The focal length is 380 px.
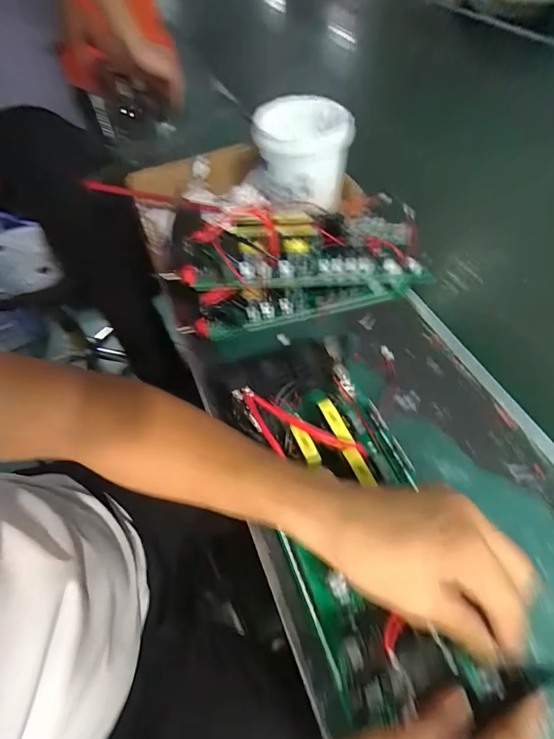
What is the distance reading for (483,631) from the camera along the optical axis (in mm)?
213

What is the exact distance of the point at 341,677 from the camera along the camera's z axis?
0.268 metres

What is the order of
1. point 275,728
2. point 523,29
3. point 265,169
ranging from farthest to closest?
point 523,29 > point 265,169 > point 275,728

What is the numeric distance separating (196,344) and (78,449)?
19.6 centimetres

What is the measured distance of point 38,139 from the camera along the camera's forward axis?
73.9 cm

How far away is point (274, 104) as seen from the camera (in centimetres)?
53.1

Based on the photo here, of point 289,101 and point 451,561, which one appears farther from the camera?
point 289,101

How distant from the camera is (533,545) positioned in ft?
1.015

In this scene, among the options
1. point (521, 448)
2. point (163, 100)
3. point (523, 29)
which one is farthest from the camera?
point (523, 29)

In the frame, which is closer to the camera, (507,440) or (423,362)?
(507,440)

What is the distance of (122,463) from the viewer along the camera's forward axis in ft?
0.931

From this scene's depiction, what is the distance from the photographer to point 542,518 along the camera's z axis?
1.047ft

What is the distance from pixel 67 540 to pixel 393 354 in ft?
1.213

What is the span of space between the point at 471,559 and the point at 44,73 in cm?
108.7

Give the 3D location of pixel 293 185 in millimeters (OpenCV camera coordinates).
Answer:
(23, -254, 523)

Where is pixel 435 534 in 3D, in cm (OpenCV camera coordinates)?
(8.7, 9.0, 20.6)

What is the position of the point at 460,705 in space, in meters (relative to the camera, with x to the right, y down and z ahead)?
(0.097, 0.178, 0.201)

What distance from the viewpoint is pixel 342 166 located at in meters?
0.527

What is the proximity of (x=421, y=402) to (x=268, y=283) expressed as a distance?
0.666 feet

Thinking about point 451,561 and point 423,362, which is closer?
point 451,561

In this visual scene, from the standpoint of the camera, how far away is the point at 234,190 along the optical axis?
595 mm

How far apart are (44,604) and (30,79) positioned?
1.013 m

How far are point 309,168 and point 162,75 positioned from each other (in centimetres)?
45.8
